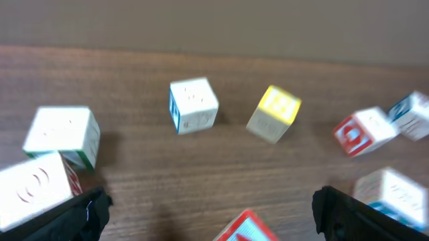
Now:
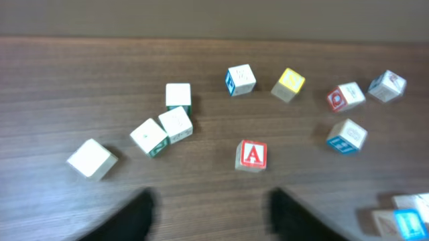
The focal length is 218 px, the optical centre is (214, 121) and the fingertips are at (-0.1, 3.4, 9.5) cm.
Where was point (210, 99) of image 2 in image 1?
[140, 139]
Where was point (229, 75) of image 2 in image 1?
[172, 96]
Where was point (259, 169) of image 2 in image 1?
out of view
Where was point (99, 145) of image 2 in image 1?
out of view
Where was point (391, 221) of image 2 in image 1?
out of view
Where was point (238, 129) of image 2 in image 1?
[188, 196]
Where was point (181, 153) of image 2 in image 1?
out of view
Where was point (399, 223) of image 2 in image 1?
out of view
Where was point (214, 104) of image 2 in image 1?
[146, 147]
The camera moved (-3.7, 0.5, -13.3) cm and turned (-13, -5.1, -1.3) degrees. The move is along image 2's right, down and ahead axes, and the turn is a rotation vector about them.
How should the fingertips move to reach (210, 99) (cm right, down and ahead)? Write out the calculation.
Same point in image 1: (140, 139)
Lens distortion: small
With the camera's turn undone = (140, 139) rotated by (13, 5.1, 1.3) degrees = (161, 88)
Parallax in x = 161 - 210 = -49 px
Pixels from centre = 161 - 214 = -53 px
Depth = (focal length · move right - pixels from centre · move ahead) / parallax = (218 · (-3.7) - (-53) · (-13.3)) / (-49) = (-806.6 - 704.9) / (-49) = -1511.5 / (-49) = 30.8 cm
Right of the camera = (x - centre x) · depth / focal length = (210 - 214) · 30.8 / 218 = -0.6 cm
Down from the camera = (y - centre y) · depth / focal length = (99 - 121) · 30.8 / 218 = -3.1 cm
From the fingertips = (right, down, depth) - fingertips = (-0.6, -3.1, 30.8) - (-0.1, 3.4, 9.5) = (-0.5, -6.5, 21.3) cm
Would closing now pinch that exact spot? no
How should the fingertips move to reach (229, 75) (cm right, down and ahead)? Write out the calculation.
Same point in image 1: (172, 96)
Lens distortion: small
With the camera's turn undone = (172, 96) rotated by (13, 5.1, 1.3) degrees = (191, 44)
Parallax in x = 191 - 229 = -38 px
Pixels from centre = 191 - 214 = -23 px
Depth = (focal length · move right - pixels from centre · move ahead) / parallax = (218 · (-3.7) - (-23) · (-13.3)) / (-38) = (-806.6 - 305.9) / (-38) = -1112.5 / (-38) = 29.3 cm
Right of the camera = (x - centre x) · depth / focal length = (229 - 214) · 29.3 / 218 = 2.0 cm
Down from the camera = (y - centre y) · depth / focal length = (75 - 121) · 29.3 / 218 = -6.2 cm
From the fingertips = (right, down, depth) - fingertips = (2.0, -6.2, 29.3) - (-0.1, 3.4, 9.5) = (2.1, -9.6, 19.8) cm
Would closing now pinch that exact spot? no
